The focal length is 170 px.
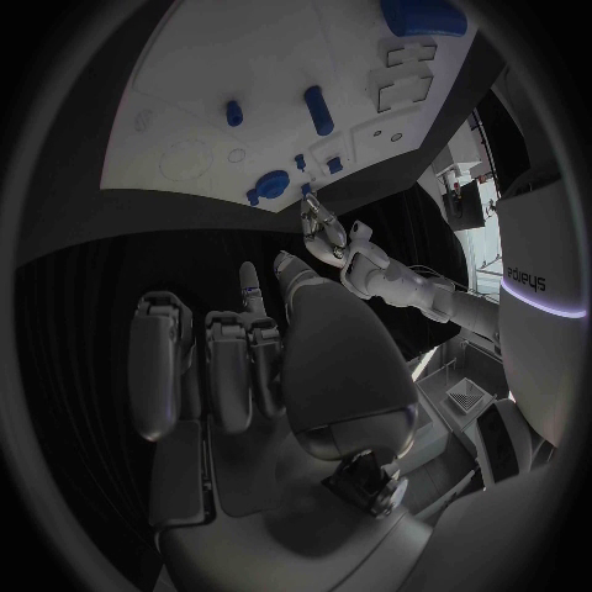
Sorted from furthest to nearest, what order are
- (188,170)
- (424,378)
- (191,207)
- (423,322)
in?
(424,378)
(423,322)
(191,207)
(188,170)

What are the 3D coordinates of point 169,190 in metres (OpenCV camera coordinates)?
(-0.165, -0.113, 0.170)

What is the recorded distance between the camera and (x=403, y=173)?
1.301 ft

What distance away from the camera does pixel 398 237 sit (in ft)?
3.745

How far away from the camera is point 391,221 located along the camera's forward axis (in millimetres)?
1132

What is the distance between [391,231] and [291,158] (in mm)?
1230

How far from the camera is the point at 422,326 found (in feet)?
3.533

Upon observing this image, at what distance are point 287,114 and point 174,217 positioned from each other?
23.5 centimetres

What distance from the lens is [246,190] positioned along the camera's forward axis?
265 millimetres

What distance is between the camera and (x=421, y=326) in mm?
1077

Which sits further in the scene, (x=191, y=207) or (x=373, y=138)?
(x=191, y=207)

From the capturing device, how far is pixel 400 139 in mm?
210

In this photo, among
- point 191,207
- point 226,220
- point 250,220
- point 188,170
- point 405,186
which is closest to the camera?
point 188,170

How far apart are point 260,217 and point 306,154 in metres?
0.247

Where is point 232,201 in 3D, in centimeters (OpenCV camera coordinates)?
(-11.3, -14.2, 28.3)

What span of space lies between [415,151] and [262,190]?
1.177 ft

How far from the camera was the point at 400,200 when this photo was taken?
112.7 centimetres

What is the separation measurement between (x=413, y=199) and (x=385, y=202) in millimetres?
336

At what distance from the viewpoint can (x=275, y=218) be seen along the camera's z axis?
1.688 feet

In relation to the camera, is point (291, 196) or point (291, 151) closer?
point (291, 151)

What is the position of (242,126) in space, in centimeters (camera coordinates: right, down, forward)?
(-4.7, -12.8, 12.1)

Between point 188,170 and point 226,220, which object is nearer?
point 188,170

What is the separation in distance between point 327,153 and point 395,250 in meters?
1.202
